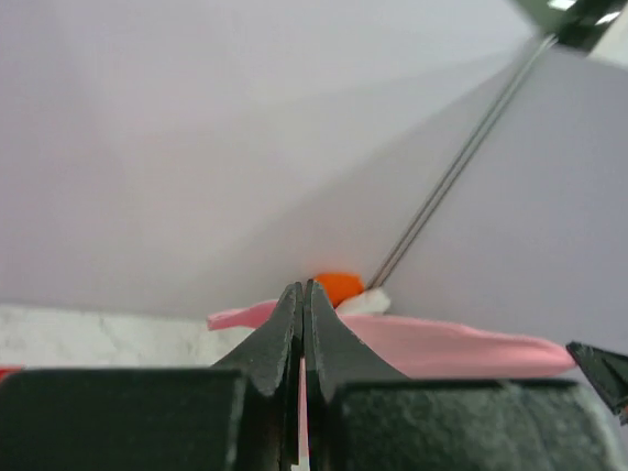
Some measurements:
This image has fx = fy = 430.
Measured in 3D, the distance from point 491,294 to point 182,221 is 70 cm.
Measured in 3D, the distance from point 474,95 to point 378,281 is 54 cm.
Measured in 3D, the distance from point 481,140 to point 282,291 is 62 cm.
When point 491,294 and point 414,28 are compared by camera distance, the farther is point 491,294.
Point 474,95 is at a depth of 101 cm.
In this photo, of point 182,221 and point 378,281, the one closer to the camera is point 182,221.
